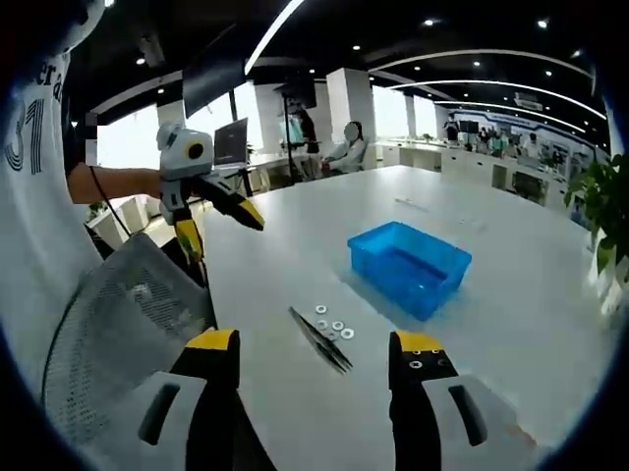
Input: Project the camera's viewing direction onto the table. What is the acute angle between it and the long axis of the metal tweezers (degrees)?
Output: 31
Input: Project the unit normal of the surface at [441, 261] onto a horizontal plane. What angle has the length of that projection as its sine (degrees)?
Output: 81
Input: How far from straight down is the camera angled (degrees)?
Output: 63
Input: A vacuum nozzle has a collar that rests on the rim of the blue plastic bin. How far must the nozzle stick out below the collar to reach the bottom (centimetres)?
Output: 5
